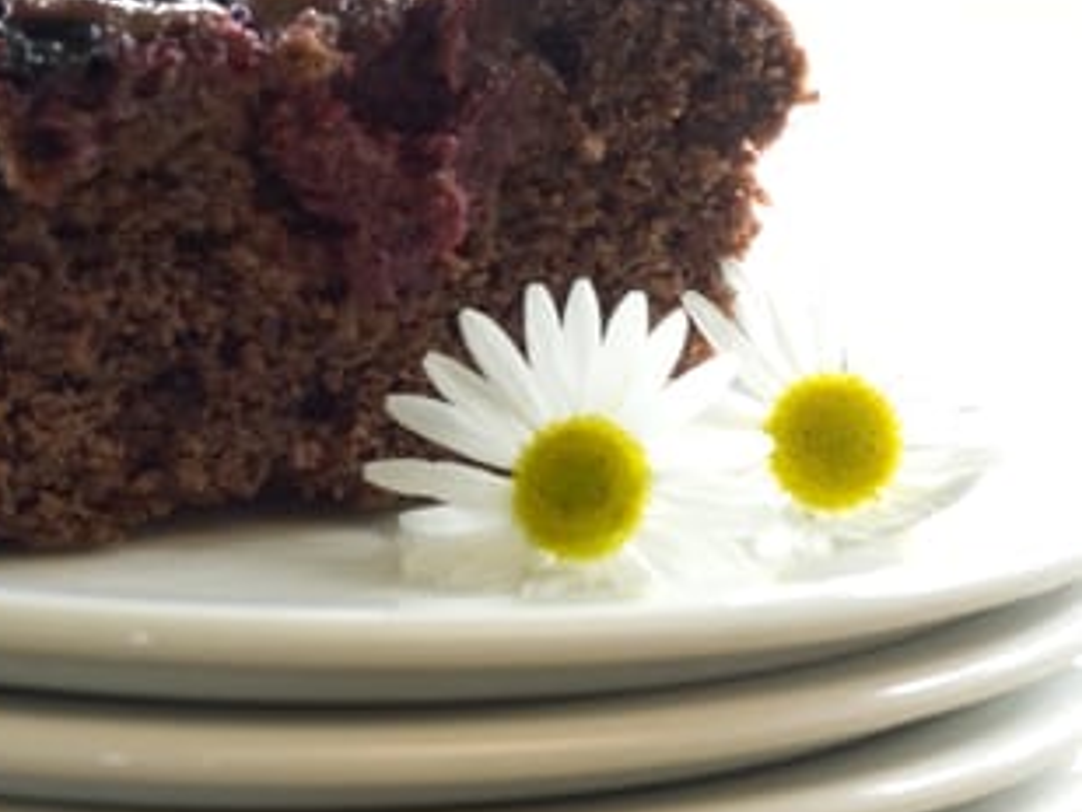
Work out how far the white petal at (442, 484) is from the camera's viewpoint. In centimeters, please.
38.8 centimetres
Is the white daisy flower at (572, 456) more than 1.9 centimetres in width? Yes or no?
Yes
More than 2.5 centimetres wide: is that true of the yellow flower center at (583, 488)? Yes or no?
No
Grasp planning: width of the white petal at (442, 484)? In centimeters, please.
0.3 centimetres
